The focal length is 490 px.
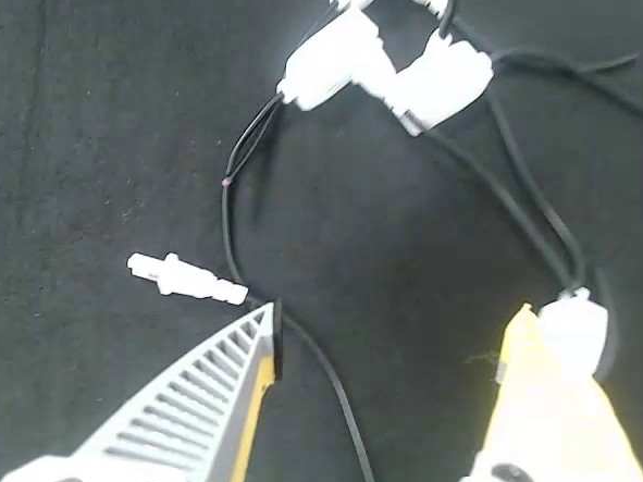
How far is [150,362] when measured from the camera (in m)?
0.23

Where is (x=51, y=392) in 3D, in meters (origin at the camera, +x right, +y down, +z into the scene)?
(-0.120, 0.067, 0.218)

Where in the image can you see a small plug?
(185,277)

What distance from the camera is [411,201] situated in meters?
0.27

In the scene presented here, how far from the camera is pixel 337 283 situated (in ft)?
0.82

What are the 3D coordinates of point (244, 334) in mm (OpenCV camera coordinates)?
(-17, 21, 112)

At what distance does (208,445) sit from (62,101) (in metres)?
0.22

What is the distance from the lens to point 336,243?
25.4 centimetres

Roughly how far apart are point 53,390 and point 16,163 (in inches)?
4.29

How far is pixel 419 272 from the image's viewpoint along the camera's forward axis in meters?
0.26

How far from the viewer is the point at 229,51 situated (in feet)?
0.87

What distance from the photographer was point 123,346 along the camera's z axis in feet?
0.74

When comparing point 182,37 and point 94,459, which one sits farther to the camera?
point 182,37

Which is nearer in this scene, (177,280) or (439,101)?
(177,280)

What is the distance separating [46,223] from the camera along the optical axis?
0.762 ft

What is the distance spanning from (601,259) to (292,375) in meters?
0.18

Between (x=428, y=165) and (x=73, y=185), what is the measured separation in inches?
7.18

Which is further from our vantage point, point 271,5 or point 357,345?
point 271,5
